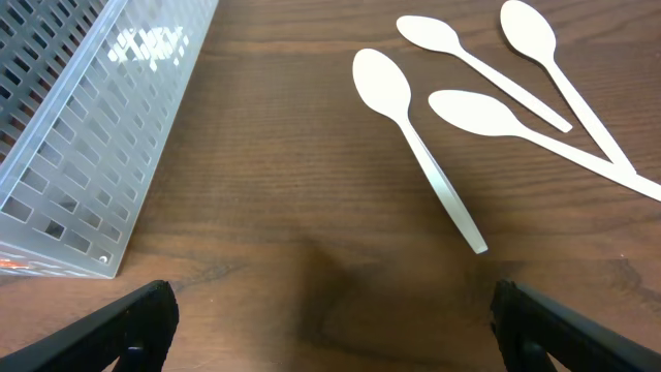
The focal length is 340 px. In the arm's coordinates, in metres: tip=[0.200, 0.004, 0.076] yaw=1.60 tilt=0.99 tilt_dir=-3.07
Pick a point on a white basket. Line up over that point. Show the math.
White basket: pixel (99, 55)
Where the gripper would land: (339, 345)
Error right in the image ≈ -0.122 m
Error up in the image ≈ 0.131 m
Image right, in the arm's axes = (cos(yaw), sin(yaw)) = (cos(1.60), sin(1.60)) = (-0.029, 1.000)
Image up, in the arm's axes = (-sin(yaw), cos(yaw)) = (-1.000, -0.029)
Move = error right × image right + error up × image up = -0.122 × (-0.029, 1.000) + 0.131 × (-1.000, -0.029) = (-0.127, -0.126) m
New position = tip + move = (0.200, 0.004) + (-0.127, -0.126) = (0.073, -0.122) m
Distance to move = √((-0.127)² + (-0.126)²) = 0.179 m
Lined up to begin with (within 0.02 m)? 0.179 ≥ 0.02, so no
